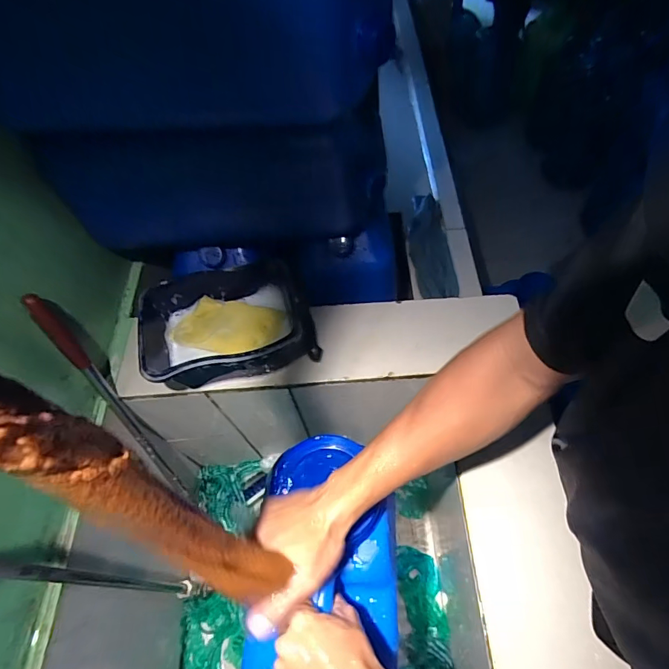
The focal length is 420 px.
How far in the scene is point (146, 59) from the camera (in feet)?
1.504

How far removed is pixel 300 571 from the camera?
363 mm

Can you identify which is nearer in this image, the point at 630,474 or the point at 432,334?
the point at 630,474

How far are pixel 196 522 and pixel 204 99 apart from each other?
424 mm

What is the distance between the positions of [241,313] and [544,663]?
22.01 inches

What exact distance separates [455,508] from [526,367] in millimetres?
581

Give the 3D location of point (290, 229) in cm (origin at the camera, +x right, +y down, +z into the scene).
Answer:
(-5.7, -14.6, 62.1)

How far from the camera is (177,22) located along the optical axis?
43.0 centimetres

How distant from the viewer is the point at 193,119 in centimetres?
50.1

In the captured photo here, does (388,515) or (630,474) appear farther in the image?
(388,515)

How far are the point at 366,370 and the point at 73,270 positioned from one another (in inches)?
16.54

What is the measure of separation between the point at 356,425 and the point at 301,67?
0.546 metres

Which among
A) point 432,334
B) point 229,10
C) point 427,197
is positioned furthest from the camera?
point 427,197

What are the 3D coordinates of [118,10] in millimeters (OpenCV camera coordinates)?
(-190, -288, 426)

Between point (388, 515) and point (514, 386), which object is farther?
point (388, 515)

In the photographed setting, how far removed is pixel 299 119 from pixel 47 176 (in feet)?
0.977

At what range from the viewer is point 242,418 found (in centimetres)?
90.7

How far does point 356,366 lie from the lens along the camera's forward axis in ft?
2.029

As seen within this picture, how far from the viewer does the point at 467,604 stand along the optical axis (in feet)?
2.336

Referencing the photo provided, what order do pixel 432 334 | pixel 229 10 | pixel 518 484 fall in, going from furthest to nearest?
pixel 432 334 → pixel 518 484 → pixel 229 10

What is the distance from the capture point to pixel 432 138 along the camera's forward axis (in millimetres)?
1166

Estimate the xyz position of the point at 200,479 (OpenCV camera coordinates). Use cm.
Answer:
(-26.4, 29.5, 87.3)

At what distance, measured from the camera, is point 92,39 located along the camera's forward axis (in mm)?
441
